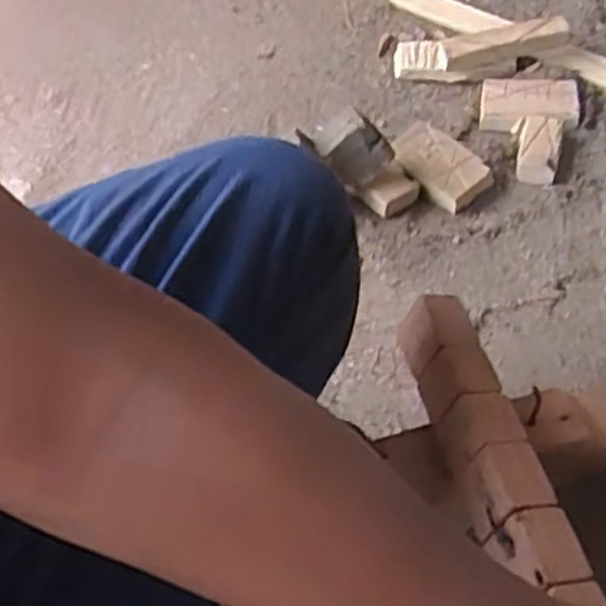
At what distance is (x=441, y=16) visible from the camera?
0.91 meters

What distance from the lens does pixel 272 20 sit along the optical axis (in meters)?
0.95

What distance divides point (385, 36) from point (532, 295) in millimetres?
364

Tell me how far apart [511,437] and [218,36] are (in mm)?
621

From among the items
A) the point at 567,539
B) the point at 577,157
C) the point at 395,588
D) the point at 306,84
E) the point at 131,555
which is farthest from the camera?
the point at 306,84

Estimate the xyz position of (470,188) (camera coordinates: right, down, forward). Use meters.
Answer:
(0.150, -0.102, 0.748)

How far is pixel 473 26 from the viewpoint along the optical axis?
872 mm

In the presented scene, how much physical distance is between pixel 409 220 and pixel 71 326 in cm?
57.2

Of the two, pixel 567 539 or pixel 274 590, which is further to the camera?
pixel 567 539

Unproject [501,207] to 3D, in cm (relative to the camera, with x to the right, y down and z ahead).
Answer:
(18.0, -8.6, 75.4)

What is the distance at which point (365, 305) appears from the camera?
69.3 centimetres

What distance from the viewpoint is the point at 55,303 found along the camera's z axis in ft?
0.67

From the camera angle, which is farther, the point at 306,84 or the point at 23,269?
the point at 306,84

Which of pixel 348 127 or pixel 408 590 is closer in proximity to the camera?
pixel 408 590

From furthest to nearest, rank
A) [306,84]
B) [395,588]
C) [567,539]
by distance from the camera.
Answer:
[306,84] → [567,539] → [395,588]

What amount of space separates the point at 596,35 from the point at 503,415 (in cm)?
56.1

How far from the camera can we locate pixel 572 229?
725 millimetres

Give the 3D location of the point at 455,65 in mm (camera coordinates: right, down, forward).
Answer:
(154, -240, 842)

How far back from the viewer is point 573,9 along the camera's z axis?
887 mm

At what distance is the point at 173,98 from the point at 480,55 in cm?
31.6

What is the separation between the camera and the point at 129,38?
935mm

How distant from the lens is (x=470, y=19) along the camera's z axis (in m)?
0.88

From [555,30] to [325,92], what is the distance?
236mm
